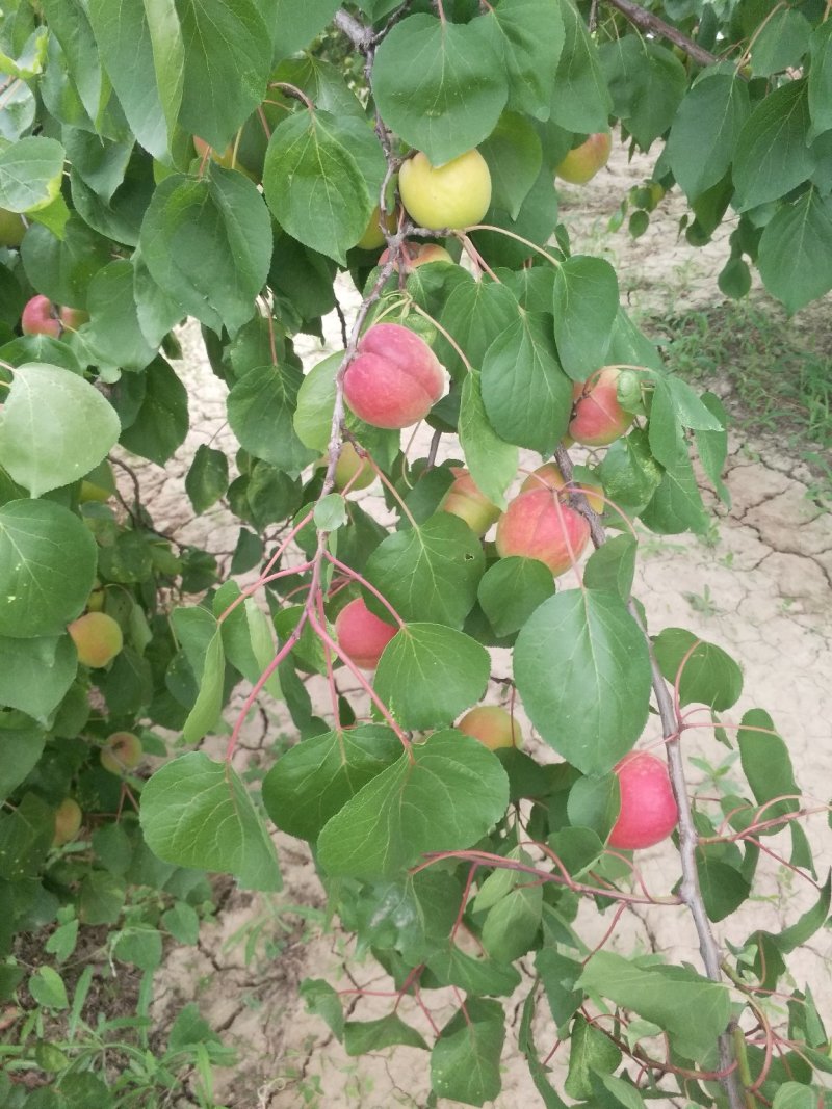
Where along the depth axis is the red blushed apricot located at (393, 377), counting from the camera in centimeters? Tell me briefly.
Somewhere near 50.3cm.
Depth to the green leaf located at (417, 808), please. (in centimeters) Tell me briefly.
Approximately 45.0cm.
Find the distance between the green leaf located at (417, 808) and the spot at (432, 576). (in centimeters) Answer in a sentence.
I get 11.7cm.
